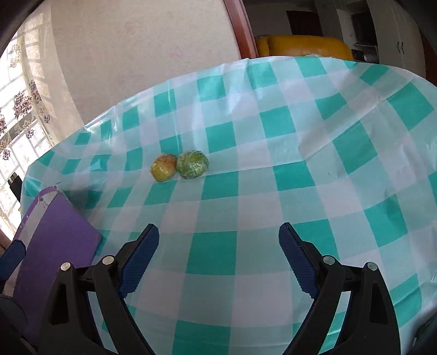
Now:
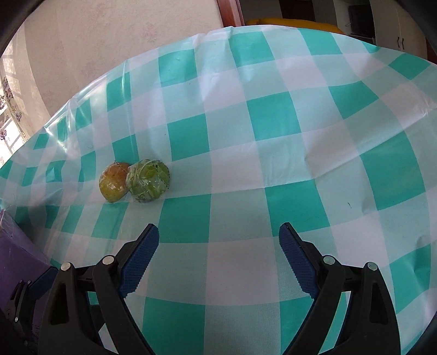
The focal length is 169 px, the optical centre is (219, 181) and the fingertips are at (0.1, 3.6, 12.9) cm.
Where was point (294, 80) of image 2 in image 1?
[291, 97]
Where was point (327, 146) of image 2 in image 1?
[312, 139]
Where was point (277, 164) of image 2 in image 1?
[280, 152]
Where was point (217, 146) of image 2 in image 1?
[241, 142]
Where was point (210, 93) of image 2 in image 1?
[235, 107]
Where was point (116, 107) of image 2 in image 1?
[163, 114]
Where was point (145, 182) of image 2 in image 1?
[193, 164]
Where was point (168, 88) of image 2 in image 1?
[205, 103]
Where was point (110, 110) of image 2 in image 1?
[158, 116]
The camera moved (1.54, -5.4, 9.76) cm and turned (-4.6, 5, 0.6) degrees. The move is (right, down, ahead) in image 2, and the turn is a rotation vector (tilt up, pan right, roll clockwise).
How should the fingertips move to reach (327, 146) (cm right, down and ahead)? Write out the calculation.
In image 1: (312, 139)
Lens distortion: large, but it has little effect on this depth
With the camera's turn undone = (312, 139) rotated by (4.6, -5, -0.6) degrees = (295, 126)
Disparity in x = 295 - 327 = -32 px
Pixels from centre = 295 - 219 = 76 px
Depth = (focal length · move right - pixels from centre · move ahead) / disparity = (169 · 1.54 - 76 · 9.76) / (-32) = (260.26 - 741.76) / (-32) = -481.5 / (-32) = 15.0 cm
Right of the camera ≈ 11.5 cm
Down from the camera ≈ -3.7 cm
Offset = (right, down, depth) - fingertips = (11.5, -3.7, 15.0) - (0.1, 3.6, 12.9) = (11.4, -7.3, 2.1) cm
Would closing now pinch that exact spot? no
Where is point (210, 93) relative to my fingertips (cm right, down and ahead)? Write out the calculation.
In image 1: (235, 107)
Lens distortion: too large to triangulate
Depth by eye ≈ 20.9 cm
Right of the camera ≈ -1.3 cm
Down from the camera ≈ -12.1 cm
Offset = (right, down, depth) - fingertips = (-1.3, -12.1, 20.9) - (0.1, 3.6, 12.9) = (-1.4, -15.7, 8.0) cm
Would closing now pinch that exact spot? no
